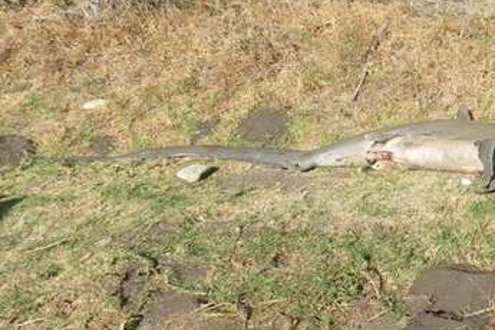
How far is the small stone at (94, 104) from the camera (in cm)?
744.5
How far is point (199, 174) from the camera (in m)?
6.184
